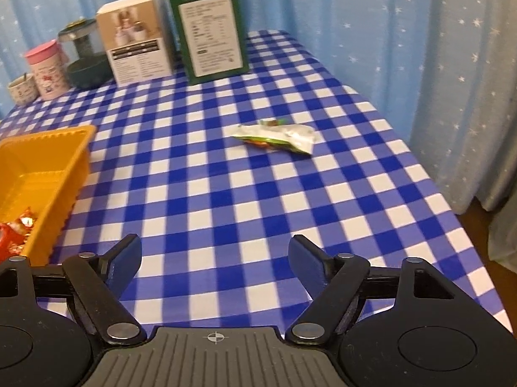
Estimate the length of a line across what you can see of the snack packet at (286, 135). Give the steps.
Real size: about 12.2 cm
Edge pixels: (234, 127), (318, 141)
Apparent size = sqrt((318 - 234)^2 + (141 - 127)^2) = 85 px
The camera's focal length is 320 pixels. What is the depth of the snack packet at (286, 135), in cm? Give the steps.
Distance from the camera = focal length * real size / apparent size = 320 * 12.2 / 85 = 45.9 cm
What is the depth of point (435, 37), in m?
0.753
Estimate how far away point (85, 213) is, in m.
0.407
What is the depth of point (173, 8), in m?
0.526
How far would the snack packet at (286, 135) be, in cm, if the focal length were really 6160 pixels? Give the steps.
Distance from the camera = focal length * real size / apparent size = 6160 * 12.2 / 85 = 884.1 cm
